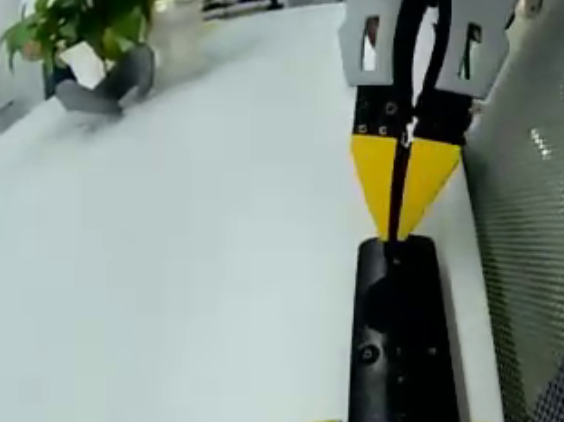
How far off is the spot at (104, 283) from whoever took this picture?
Around 22.7 centimetres.
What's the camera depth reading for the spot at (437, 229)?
Around 19.6 centimetres.
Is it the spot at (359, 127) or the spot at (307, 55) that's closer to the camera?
The spot at (359, 127).
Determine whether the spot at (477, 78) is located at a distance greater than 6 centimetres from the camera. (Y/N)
Y.
